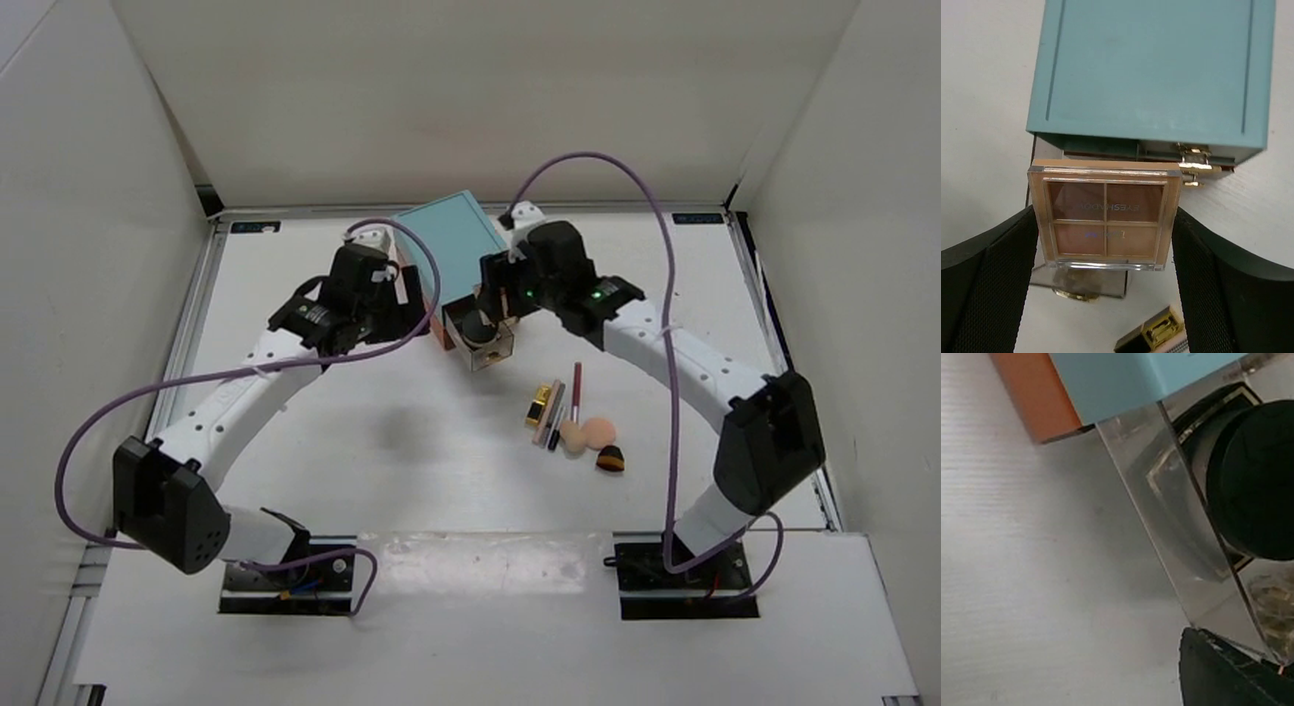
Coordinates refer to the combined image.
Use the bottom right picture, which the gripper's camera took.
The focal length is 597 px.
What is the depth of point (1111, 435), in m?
0.24
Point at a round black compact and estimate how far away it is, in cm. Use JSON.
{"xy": [1278, 480], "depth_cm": 22.7}
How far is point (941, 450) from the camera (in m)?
0.32
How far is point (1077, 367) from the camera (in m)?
0.23
